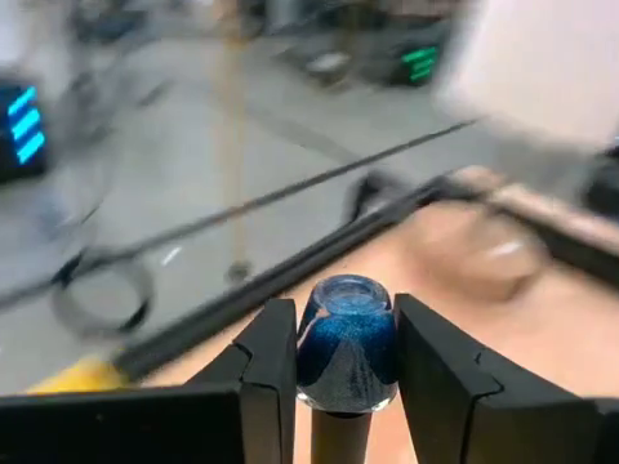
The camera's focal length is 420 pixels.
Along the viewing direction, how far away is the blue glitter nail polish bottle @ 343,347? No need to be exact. Estimated at 4 inches.
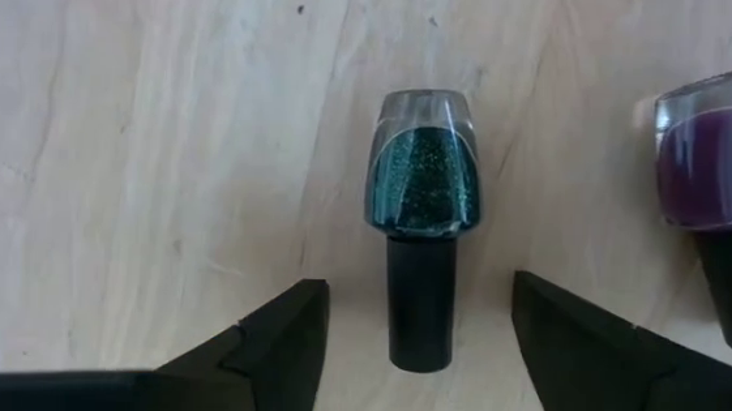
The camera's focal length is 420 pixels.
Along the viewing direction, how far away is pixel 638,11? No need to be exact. Estimated at 4 inches.
